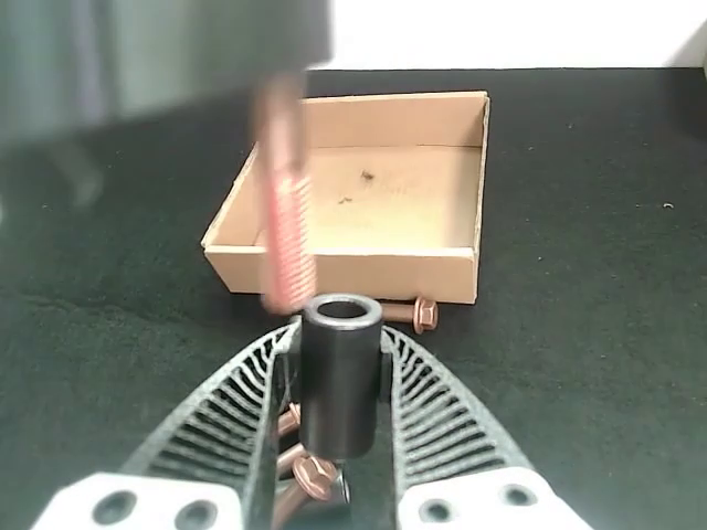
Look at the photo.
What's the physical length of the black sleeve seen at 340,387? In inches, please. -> Roughly 1.6 in.
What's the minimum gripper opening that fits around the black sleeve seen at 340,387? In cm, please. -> Roughly 1.9 cm.
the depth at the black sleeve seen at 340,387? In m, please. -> Roughly 0.116 m.
